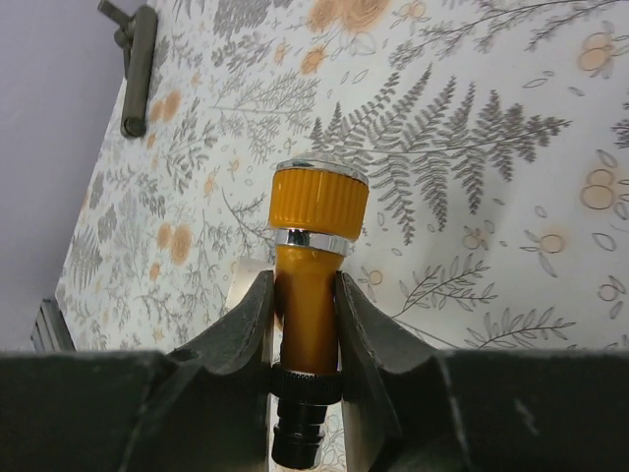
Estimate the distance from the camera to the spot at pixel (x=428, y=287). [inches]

7.6

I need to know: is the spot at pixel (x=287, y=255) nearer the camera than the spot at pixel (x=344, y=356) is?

No.

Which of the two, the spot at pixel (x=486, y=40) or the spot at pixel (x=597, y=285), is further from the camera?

spot at pixel (x=486, y=40)

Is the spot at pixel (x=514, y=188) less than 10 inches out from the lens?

Yes.

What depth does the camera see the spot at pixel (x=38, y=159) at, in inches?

24.2

